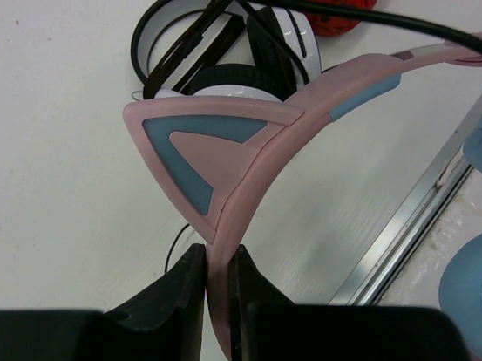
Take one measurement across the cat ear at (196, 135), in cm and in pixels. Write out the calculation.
True size ≈ 3.6 cm
Edge pixels: (148, 101), (247, 170)
Apparent size = √((247 − 148)² + (170 − 101)²) = 121 px
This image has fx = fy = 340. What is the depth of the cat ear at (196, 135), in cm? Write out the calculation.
Distance from the camera = focal length × true size / apparent size = 340 × 3.6 / 121 = 10.1 cm
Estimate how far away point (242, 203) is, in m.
0.11
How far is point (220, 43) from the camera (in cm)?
38.4
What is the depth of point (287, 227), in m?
0.36
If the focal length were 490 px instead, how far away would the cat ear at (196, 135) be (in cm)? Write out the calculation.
Distance from the camera = focal length × true size / apparent size = 490 × 3.6 / 121 = 14.6 cm
